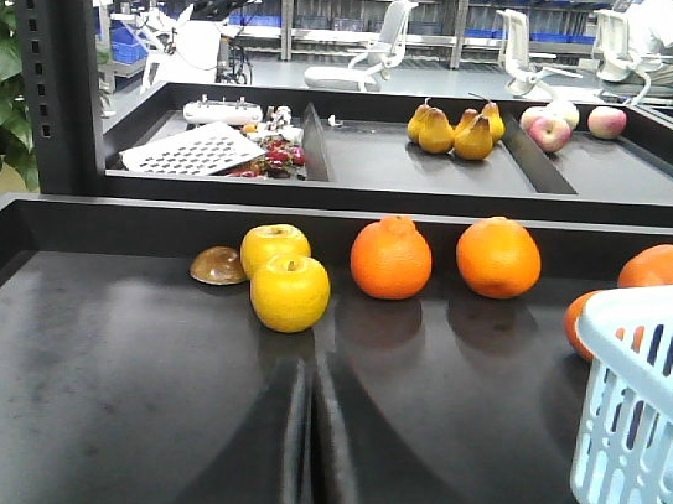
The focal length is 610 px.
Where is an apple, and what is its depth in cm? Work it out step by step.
Location: (606, 121)
Edge pixels: (607, 107), (607, 139)
Span in the image = 139 - 107 = 32 px
Real span: about 7.5 cm
Distance = focal length * real span / span in the image = 610 * 7.5 / 32 = 143.0 cm
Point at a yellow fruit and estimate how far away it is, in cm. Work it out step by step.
Location: (290, 287)
Edge pixels: (250, 293), (329, 293)
Span in the image = 329 - 250 = 79 px
Real span: about 8.2 cm
Distance = focal length * real span / span in the image = 610 * 8.2 / 79 = 63.3 cm
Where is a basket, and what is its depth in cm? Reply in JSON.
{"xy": [645, 477], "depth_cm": 37.2}
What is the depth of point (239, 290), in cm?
72.7
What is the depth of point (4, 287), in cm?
69.3
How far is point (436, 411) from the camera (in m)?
0.544
